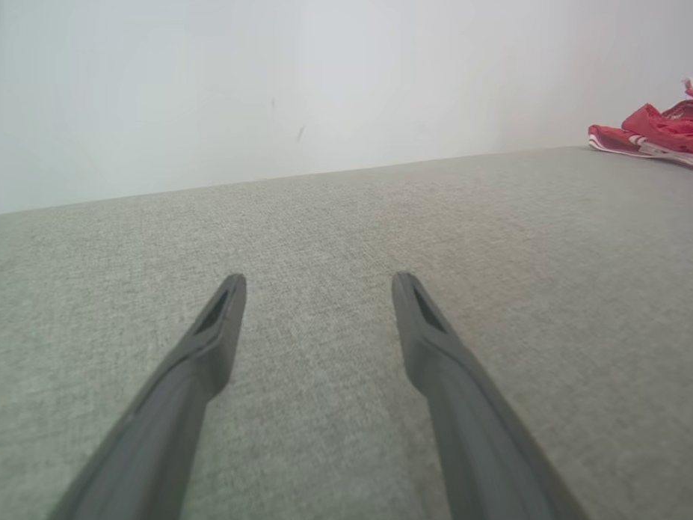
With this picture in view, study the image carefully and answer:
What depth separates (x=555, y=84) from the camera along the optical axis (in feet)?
2.073

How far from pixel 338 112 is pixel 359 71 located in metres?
0.055

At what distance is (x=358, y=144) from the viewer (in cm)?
51.7

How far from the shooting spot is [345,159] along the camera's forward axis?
0.519m

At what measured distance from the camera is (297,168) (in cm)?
49.1

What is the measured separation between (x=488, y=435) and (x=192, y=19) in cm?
43.8

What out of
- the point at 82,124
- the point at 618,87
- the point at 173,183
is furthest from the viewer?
the point at 618,87

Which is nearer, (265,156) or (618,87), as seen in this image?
(265,156)

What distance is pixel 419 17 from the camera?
46.7cm

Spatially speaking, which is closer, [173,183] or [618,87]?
[173,183]

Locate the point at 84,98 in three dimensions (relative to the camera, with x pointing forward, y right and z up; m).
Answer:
(0.343, -0.264, 0.164)

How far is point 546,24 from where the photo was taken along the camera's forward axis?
0.563 m

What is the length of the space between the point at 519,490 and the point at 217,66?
0.445 meters

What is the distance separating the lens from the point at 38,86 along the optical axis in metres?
0.320

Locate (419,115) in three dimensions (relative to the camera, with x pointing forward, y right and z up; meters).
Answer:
(0.540, 0.104, 0.209)

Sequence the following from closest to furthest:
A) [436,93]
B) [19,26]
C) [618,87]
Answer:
[19,26]
[436,93]
[618,87]

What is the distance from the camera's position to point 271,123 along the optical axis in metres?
0.446

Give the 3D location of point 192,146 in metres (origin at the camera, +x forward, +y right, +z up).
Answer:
(0.415, -0.180, 0.134)

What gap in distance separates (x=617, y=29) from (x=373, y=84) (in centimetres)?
47.5

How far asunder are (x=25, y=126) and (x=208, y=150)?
183 millimetres

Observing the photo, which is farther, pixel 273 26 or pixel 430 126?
pixel 430 126

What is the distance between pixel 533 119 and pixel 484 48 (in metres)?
0.181

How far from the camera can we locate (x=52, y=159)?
1.159 ft
